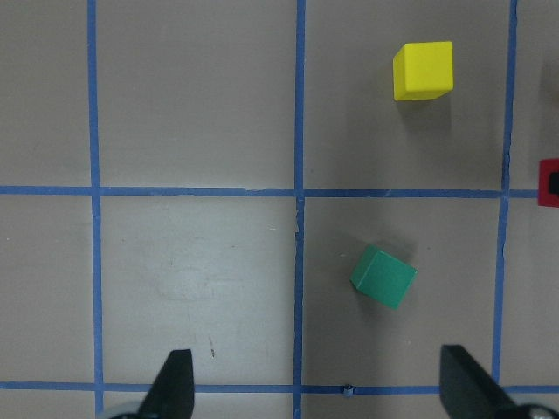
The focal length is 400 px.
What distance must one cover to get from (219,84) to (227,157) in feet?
0.28

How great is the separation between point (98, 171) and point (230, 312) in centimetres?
22.7

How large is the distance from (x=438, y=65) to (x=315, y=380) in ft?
1.25

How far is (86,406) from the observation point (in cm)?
49.1

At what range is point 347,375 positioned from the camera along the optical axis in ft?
1.60

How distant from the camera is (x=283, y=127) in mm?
469

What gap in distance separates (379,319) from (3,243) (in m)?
0.45

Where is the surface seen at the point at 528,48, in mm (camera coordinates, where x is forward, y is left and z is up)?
(464, -284, 187)

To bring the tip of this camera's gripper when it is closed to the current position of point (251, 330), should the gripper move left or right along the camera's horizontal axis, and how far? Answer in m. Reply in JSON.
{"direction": "left", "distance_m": 0.048}

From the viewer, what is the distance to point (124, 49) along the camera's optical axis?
46.2 centimetres

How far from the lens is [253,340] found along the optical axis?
48.6 centimetres

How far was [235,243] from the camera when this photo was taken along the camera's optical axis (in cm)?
47.8

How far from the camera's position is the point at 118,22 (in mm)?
460

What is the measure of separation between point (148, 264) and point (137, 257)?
15 mm

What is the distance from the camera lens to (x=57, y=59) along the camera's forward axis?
0.46 m

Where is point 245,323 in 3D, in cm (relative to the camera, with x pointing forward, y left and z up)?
(48.5, 4.3, -13.4)

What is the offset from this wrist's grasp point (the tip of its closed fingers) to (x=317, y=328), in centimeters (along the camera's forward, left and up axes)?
(32.5, -3.0, -8.3)

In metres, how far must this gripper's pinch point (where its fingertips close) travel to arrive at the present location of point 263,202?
0.32

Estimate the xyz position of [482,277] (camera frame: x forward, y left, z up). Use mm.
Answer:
(482, -239, -79)

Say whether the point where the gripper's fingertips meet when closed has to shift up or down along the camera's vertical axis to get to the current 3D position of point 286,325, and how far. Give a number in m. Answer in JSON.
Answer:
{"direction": "down", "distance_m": 0.079}

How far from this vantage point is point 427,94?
44.0 cm

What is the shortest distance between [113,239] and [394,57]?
38.8cm
